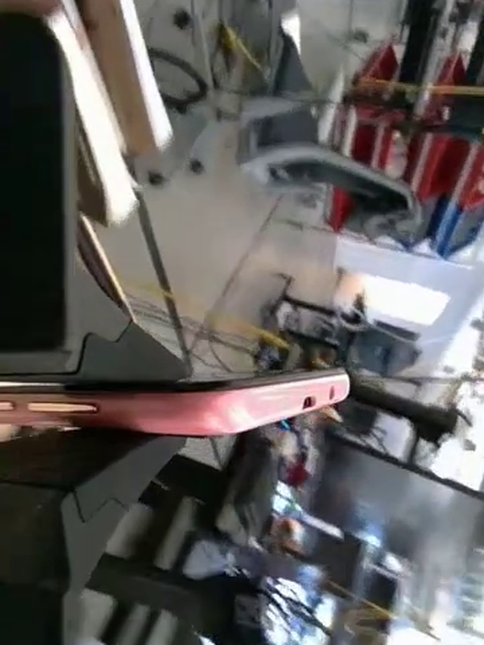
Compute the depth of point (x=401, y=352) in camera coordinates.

4.14m

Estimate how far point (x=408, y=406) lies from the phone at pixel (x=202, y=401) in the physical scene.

1.02m

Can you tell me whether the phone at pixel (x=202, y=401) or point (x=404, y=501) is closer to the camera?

the phone at pixel (x=202, y=401)

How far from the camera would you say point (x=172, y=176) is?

2.11m

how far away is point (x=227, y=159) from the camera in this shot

2.67m

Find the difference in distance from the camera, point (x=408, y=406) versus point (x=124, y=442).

0.92m

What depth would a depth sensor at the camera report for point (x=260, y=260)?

3.74m

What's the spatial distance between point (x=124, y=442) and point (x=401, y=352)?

4.35m

